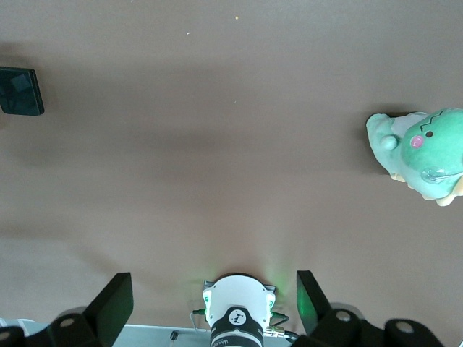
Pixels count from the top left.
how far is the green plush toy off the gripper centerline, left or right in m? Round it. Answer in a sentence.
The sideways correction needed to align the end effector with the green plush toy is 0.26 m to the right.
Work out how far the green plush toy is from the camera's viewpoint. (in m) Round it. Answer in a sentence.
Seen from the camera, the green plush toy lies at a depth of 0.38 m.
